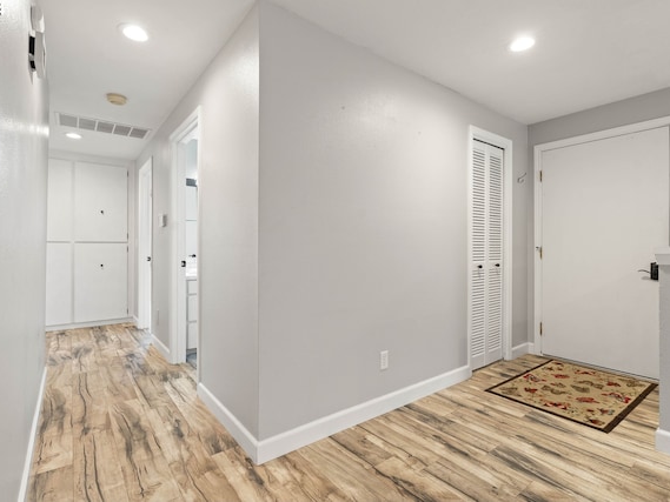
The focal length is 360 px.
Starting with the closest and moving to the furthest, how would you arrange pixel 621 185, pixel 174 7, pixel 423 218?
pixel 174 7 < pixel 423 218 < pixel 621 185

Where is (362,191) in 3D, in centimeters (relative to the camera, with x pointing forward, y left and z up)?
(244, -18, 41)

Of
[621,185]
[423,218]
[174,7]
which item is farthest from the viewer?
[621,185]

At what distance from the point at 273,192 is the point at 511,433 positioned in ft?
6.90

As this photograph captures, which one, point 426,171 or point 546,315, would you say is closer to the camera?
point 426,171

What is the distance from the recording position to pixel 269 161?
2007 mm

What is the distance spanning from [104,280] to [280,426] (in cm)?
454

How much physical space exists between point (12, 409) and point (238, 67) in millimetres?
2026

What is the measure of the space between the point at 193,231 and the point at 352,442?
3585mm

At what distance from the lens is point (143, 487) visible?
173 cm

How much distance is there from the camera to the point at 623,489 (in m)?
1.78

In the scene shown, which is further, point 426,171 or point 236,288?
point 426,171

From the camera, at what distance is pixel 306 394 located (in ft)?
7.03

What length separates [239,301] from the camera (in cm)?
219

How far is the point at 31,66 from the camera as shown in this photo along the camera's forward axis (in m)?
1.75

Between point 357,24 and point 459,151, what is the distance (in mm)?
1472

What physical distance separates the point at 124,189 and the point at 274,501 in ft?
17.2

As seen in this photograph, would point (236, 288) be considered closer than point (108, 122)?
Yes

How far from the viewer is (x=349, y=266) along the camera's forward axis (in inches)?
92.9

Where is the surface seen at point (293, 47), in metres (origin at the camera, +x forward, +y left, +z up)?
(2.09, 0.24, 1.19)

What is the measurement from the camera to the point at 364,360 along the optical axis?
2444mm

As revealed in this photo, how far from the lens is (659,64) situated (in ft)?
9.06

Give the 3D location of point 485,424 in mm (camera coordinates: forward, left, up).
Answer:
(2394, -995, -1152)
